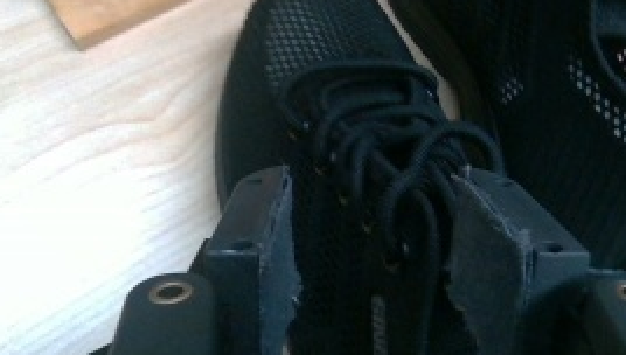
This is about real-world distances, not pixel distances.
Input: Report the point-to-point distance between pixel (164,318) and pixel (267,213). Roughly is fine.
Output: 3 cm
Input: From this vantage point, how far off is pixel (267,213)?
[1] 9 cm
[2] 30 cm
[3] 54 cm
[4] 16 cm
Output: 1
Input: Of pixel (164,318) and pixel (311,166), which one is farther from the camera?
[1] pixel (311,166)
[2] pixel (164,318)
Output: 1
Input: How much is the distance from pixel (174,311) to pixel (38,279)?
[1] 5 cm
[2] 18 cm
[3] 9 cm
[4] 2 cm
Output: 2
